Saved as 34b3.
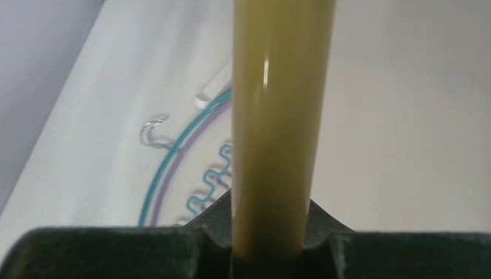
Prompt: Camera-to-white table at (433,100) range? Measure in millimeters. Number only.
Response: 435

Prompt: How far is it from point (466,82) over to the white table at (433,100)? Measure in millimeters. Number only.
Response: 52

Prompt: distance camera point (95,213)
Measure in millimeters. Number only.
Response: 577

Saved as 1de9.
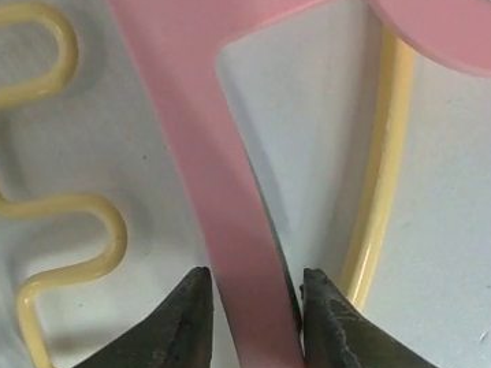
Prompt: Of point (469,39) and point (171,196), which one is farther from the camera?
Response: point (171,196)

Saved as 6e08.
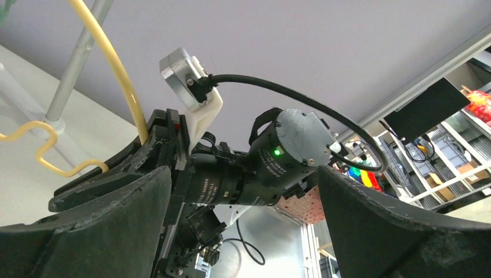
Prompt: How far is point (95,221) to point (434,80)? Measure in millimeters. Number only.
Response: 795

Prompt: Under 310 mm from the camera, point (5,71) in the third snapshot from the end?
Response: no

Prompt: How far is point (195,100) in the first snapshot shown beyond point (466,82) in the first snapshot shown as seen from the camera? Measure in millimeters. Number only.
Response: 162

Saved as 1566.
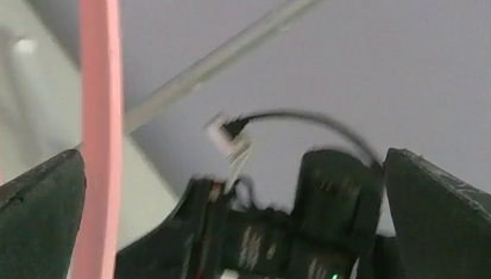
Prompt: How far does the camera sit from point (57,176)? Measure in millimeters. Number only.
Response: 126

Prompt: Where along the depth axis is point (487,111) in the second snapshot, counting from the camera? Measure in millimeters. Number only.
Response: 159

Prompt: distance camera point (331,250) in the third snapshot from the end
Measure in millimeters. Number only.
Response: 163

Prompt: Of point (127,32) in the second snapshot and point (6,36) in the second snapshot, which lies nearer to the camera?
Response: point (127,32) in the second snapshot

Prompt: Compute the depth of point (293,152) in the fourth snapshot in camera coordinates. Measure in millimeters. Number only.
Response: 780

